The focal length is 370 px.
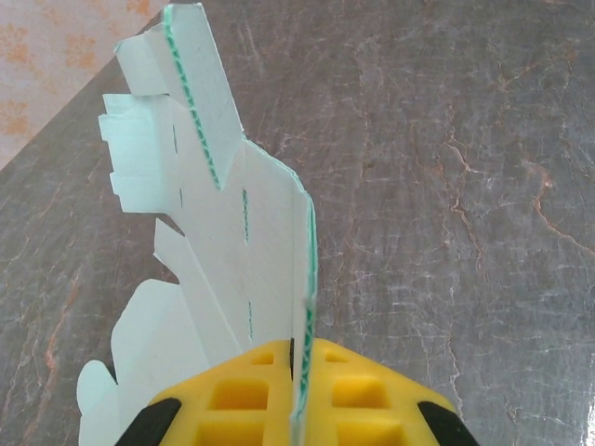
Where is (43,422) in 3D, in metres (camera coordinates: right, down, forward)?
(-0.207, 0.164, 0.300)

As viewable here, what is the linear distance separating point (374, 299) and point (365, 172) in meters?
0.13

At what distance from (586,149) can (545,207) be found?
77 mm

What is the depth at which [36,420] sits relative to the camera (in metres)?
0.30

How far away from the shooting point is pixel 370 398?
0.07 metres

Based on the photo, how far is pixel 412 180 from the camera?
0.35 metres

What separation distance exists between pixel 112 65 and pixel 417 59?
1.517 feet

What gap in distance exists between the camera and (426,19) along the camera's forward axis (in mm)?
473

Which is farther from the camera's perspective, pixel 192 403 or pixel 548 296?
pixel 548 296

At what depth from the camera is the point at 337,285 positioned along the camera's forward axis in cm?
31.0

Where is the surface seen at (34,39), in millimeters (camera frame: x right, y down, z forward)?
(-350, -250, 492)

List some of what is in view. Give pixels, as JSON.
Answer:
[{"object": "card", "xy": [223, 251]}]

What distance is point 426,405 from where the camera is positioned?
0.06 metres

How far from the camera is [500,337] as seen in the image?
262mm

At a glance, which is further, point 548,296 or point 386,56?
point 386,56

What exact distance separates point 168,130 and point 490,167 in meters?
0.28

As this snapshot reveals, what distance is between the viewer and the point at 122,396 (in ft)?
0.97

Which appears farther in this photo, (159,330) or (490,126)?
(490,126)
